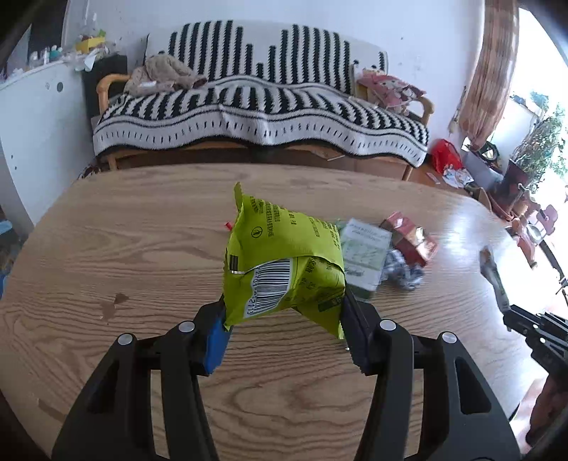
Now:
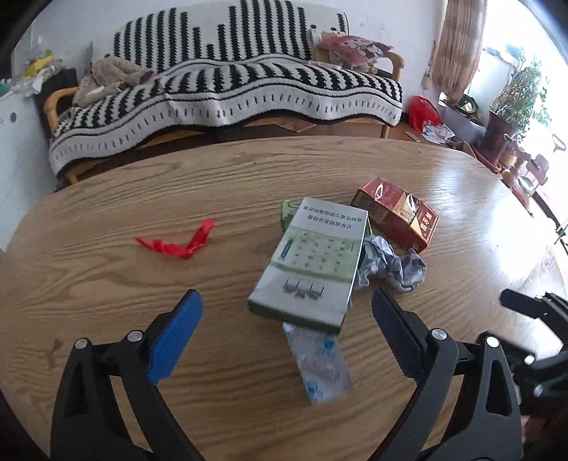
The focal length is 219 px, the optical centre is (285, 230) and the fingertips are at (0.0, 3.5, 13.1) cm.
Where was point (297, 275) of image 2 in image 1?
[347, 263]
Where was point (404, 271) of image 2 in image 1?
[411, 276]
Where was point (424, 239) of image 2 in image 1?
[425, 259]
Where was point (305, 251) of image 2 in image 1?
[352, 250]
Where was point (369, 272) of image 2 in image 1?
[388, 271]
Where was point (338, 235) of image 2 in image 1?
[372, 244]
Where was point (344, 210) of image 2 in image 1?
[376, 230]
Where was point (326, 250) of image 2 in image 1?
[364, 252]
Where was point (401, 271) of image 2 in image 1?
[408, 276]
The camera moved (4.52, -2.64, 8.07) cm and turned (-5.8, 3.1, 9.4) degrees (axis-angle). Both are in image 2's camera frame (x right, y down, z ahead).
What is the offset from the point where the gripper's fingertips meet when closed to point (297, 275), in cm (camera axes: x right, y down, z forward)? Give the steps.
In image 1: (347, 263)
Lens distortion: small
Corrected for the turn = (347, 263) rotated by (5.8, -3.1, -9.4) degrees = (337, 231)
Shift in y = 231 - 275 = -44 px
Pixels from centre = 231 - 230 = 1 px
Depth = (focal length × move down - pixels from centre × move ahead) / shift = (219 × (-2.64) - 1 × 8.07) / (-44) = (-578.16 - 8.07) / (-44) = -586.23 / (-44) = 13.3 cm
Right of the camera = (x - centre x) × depth / focal length = (297 - 285) × 13.3 / 219 = 0.7 cm
Down from the camera = (y - centre y) × depth / focal length = (275 - 230) × 13.3 / 219 = 2.7 cm
From the fingertips = (right, down, depth) - fingertips = (0.7, 2.7, 13.3) - (0.0, 3.5, 13.1) = (0.7, -0.8, 0.2) cm
Would closing now pinch that exact spot? yes
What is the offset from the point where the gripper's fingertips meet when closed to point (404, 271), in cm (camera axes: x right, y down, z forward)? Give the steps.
In image 1: (411, 276)
Lens distortion: significant, but it mostly cancels in the depth
Corrected for the turn = (411, 276) rotated by (5.8, -3.1, -9.4) degrees = (398, 233)
Shift in y = 233 - 271 = -38 px
Pixels from centre = 233 - 230 = 3 px
Depth = (focal length × move down - pixels from centre × move ahead) / shift = (219 × (-2.64) - 3 × 8.07) / (-38) = (-578.16 - 24.21) / (-38) = -602.37 / (-38) = 15.9 cm
Right of the camera ≈ 9.9 cm
Down from the camera ≈ 3.4 cm
From the fingertips = (right, down, depth) - fingertips = (9.9, 3.4, 15.9) - (0.0, 3.5, 13.1) = (9.9, -0.1, 2.8) cm
Would closing now pinch that exact spot? no
